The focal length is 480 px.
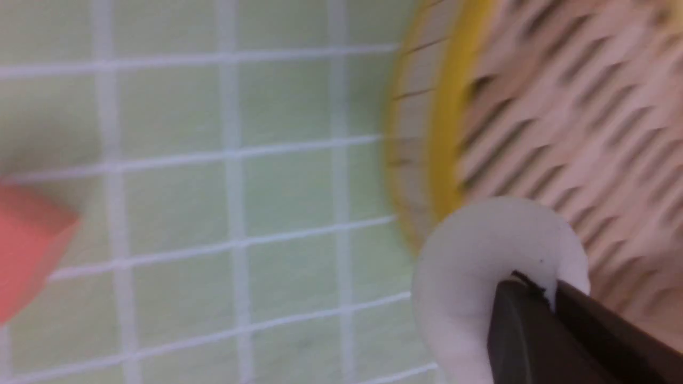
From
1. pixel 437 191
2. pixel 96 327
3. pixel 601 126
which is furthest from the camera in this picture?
pixel 601 126

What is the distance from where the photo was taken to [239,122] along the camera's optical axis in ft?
0.686

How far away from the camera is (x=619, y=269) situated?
0.245 metres

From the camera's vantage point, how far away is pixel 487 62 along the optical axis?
0.209 m

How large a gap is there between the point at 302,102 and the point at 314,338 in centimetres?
11.0

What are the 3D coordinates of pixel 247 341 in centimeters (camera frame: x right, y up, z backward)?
(-4.4, -6.5, -22.0)

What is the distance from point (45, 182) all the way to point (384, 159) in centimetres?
14.2

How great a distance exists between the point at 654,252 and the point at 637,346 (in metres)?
0.197

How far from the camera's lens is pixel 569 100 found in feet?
0.735

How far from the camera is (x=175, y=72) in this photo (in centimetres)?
20.0

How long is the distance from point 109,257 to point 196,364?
60mm

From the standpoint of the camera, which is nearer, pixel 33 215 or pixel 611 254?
pixel 33 215

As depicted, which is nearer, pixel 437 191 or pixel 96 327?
pixel 437 191

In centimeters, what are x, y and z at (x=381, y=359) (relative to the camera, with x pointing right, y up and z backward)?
(1.8, -8.1, -24.0)

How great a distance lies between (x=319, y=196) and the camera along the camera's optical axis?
222 millimetres

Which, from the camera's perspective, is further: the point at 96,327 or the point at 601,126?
the point at 601,126

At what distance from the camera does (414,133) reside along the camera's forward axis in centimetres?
18.8

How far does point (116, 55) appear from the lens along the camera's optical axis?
193 mm

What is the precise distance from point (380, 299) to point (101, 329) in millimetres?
124

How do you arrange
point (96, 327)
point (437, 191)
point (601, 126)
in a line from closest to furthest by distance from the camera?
1. point (437, 191)
2. point (96, 327)
3. point (601, 126)

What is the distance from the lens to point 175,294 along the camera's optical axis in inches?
8.21

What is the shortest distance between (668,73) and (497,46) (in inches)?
3.81

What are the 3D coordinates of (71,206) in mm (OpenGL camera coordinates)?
(-109, -3, -194)
